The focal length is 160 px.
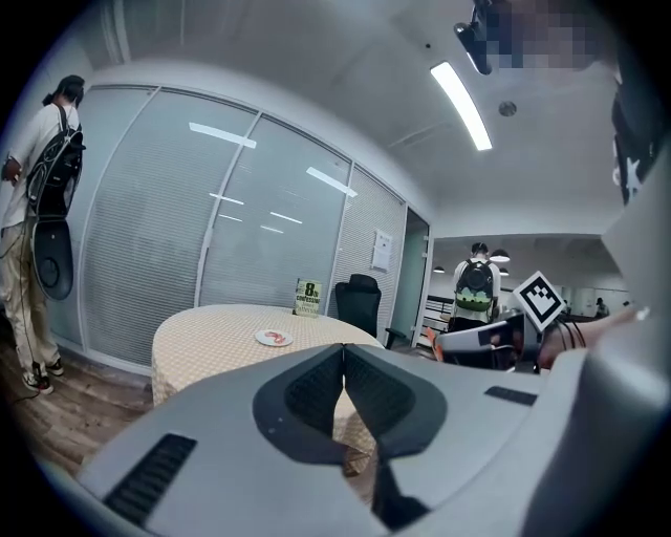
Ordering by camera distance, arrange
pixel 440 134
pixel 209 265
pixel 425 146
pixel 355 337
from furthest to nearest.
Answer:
pixel 425 146 → pixel 440 134 → pixel 209 265 → pixel 355 337

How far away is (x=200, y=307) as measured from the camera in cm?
68.0

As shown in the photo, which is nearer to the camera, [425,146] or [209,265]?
[209,265]

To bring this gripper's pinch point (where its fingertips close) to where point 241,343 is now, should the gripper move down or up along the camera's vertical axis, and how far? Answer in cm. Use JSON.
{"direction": "down", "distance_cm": 21.4}

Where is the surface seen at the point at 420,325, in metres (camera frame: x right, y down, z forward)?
(1.536, 1.051, 2.613)

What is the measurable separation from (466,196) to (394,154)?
162.7 cm

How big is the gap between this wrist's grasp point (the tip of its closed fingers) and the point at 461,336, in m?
0.169

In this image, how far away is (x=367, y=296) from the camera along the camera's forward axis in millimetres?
1571

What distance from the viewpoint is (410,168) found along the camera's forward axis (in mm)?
2293

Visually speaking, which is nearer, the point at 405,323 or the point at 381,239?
the point at 381,239

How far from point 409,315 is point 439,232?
1.652m

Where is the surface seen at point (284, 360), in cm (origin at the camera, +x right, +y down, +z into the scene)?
(-3.1, 5.4, 8.3)

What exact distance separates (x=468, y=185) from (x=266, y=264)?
3657 mm

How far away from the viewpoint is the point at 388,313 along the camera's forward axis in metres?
2.073

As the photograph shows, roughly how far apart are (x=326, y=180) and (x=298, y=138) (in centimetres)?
49.8

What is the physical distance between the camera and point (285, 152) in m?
1.186

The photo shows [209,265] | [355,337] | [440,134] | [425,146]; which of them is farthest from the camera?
[425,146]

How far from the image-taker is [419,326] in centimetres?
261.2

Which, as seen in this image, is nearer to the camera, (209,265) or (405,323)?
(209,265)

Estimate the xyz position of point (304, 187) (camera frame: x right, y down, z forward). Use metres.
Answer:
(-0.290, -0.728, 1.313)

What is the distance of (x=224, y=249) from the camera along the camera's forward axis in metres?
0.991

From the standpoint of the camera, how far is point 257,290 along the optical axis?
1134 millimetres

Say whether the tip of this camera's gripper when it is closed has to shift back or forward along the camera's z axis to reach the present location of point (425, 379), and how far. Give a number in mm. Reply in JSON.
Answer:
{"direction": "back", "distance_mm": 54}

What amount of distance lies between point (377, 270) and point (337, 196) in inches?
38.31

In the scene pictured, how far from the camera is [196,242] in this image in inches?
34.45

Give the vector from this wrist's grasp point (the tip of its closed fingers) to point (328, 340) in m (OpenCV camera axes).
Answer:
(-0.046, 0.280, 0.584)

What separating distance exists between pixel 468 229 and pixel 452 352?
10.107 ft
